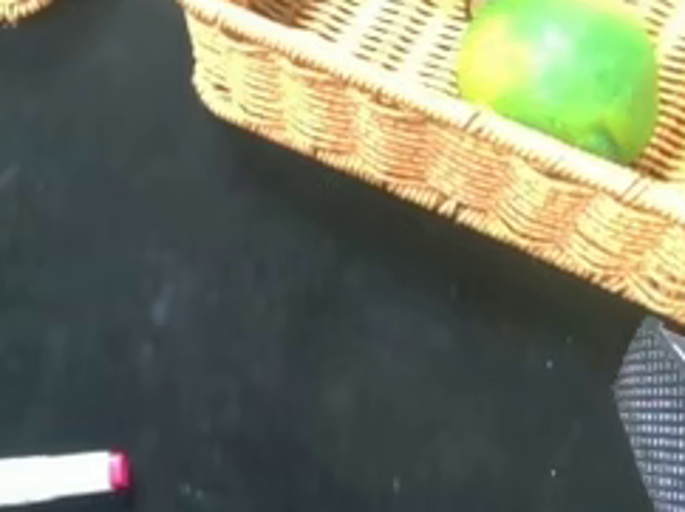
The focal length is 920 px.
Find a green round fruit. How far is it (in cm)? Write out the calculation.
Position in the image: (559, 52)
Edge pixels: (476, 20), (656, 95)
Size in pixels = √((656 - 476)² + (95 - 20)²) = 195 px
True size ≈ 6.6 cm
Distance from the camera = focal length × true size / size in pixels = 920 × 6.6 / 195 = 31.1 cm
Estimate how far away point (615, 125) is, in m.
0.302
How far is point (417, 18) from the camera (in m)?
0.391
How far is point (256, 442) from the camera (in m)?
0.344
